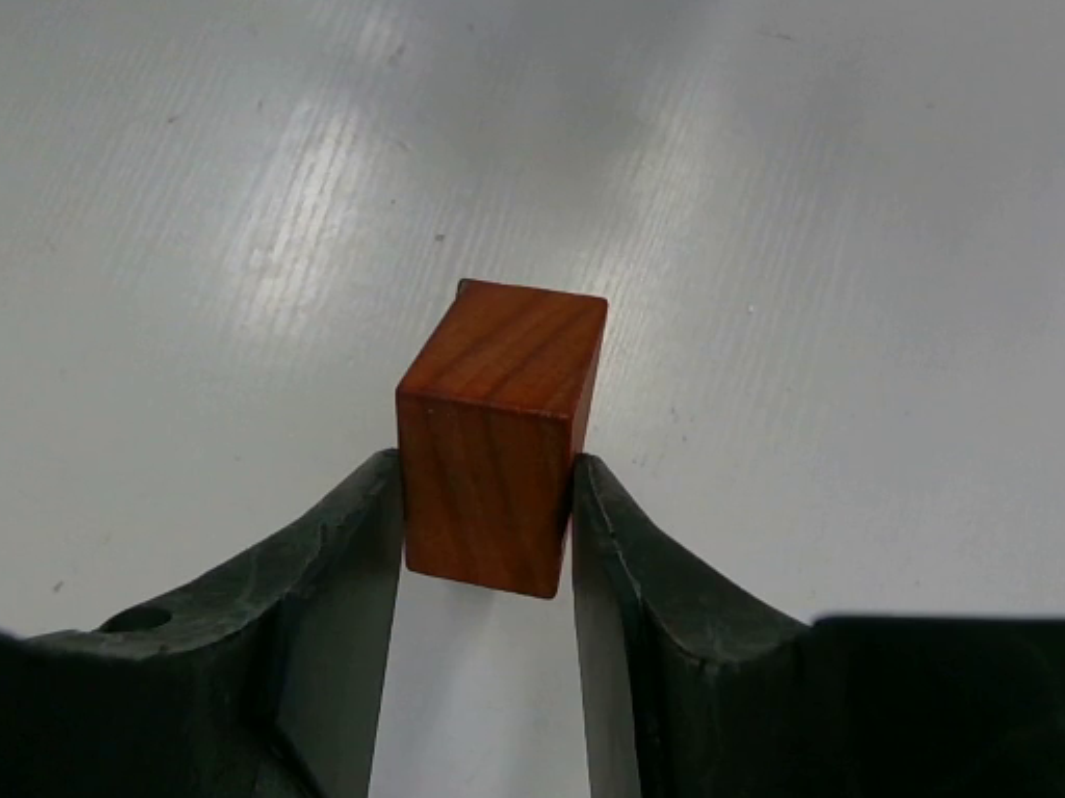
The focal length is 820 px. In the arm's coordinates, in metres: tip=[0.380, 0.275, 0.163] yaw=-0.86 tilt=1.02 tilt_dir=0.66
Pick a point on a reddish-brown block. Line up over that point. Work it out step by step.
Reddish-brown block: pixel (496, 422)
Spot straight below the gripper: (487, 473)
Error right in the image ≈ 0.001 m
Error up in the image ≈ 0.007 m
Image right, in the arm's axes = (cos(yaw), sin(yaw)) = (cos(-0.86), sin(-0.86)) = (0.652, -0.758)
Image up, in the arm's axes = (-sin(yaw), cos(yaw)) = (0.758, 0.652)
Move = error right × image right + error up × image up = 0.001 × (0.652, -0.758) + 0.007 × (0.758, 0.652) = (0.006, 0.004) m
Goal = tip + move = (0.380, 0.275) + (0.006, 0.004) = (0.386, 0.279) m
Distance to move = √(0.006² + 0.004²) = 0.007 m
Lined up to begin with (within 0.02 m)? 0.007 < 0.02, so yes
